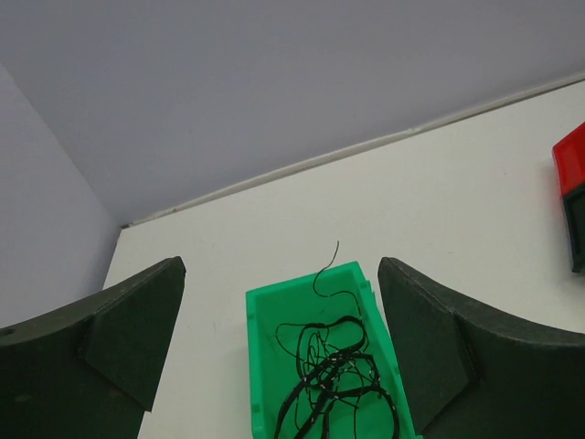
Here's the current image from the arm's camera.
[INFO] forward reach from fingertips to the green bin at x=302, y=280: 10.0cm
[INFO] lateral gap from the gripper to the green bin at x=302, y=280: 1.3cm right
